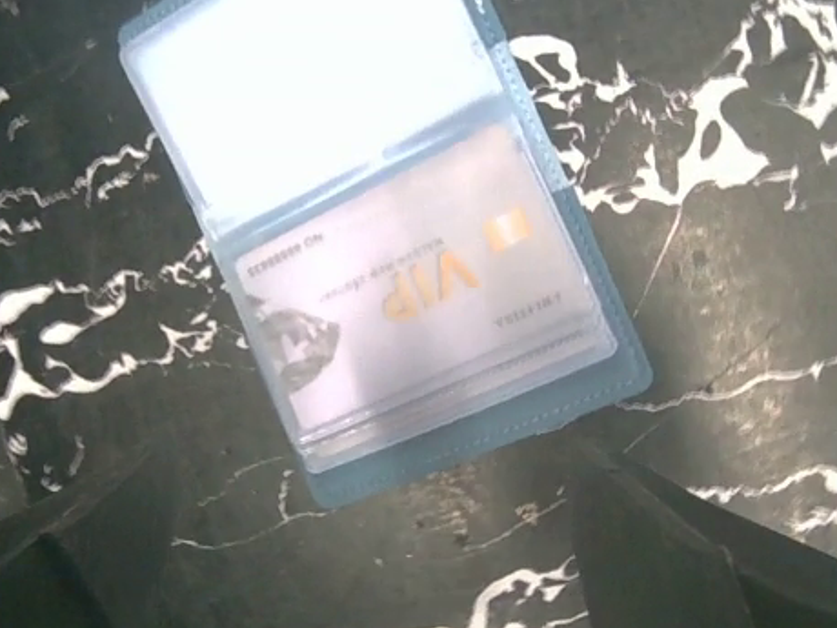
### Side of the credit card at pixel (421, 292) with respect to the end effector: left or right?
Right!

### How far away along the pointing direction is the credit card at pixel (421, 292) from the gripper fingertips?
Approximately 69 millimetres.

